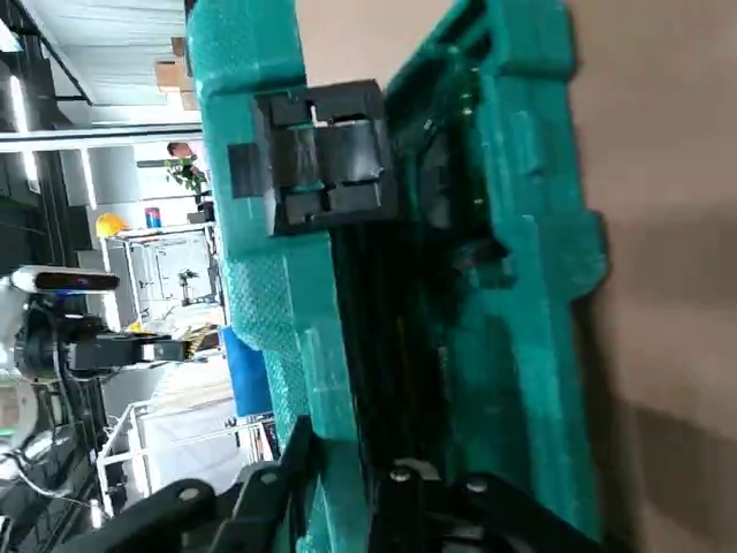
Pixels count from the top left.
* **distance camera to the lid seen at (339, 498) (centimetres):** 13.5
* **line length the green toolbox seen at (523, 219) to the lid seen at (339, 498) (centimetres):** 10.6
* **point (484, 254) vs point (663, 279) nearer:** point (663, 279)
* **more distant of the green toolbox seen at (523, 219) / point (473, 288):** point (473, 288)
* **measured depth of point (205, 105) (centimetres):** 13.6
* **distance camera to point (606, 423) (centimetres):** 17.4
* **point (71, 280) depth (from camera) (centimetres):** 52.2
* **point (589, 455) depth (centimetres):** 15.1
